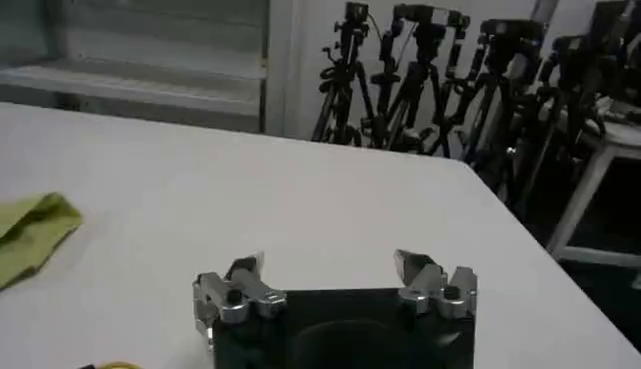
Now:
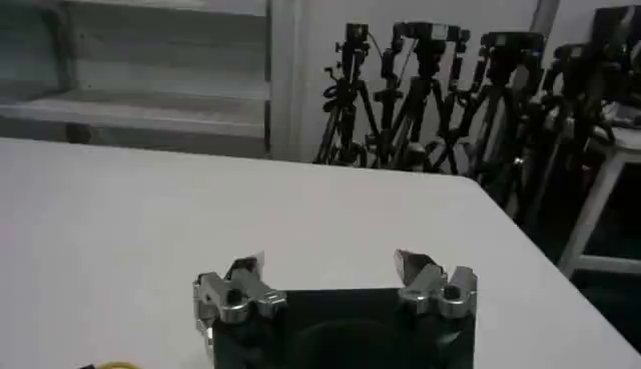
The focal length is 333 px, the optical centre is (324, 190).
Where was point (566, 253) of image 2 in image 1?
[551, 244]
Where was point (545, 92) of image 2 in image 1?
[541, 83]
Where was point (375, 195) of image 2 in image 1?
[368, 174]
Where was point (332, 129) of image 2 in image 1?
[327, 111]
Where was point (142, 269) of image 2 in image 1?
[135, 235]
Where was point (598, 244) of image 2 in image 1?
[583, 235]
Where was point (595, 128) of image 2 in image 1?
[587, 121]
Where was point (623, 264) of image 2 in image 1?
[604, 255]
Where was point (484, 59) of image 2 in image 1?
[483, 47]
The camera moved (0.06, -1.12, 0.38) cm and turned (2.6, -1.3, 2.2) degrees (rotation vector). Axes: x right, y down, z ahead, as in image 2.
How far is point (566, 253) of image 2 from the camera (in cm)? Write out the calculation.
Match in image 1: (551, 244)
Lens distortion: small
Without the rotation = (551, 244) rotated by (-2.6, 1.3, -2.2) degrees = (566, 251)
Parallax in y = 251 - 253 = -2 px, too small to triangulate
Estimated depth ≈ 123.1 cm
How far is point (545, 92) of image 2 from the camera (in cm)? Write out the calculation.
Match in image 1: (541, 83)
Lens distortion: small
Without the rotation = (541, 83) rotated by (-2.6, 1.3, -2.2) degrees = (545, 90)
Parallax in y = 90 - 92 = -2 px, too small to triangulate
Estimated depth ≈ 132.8 cm
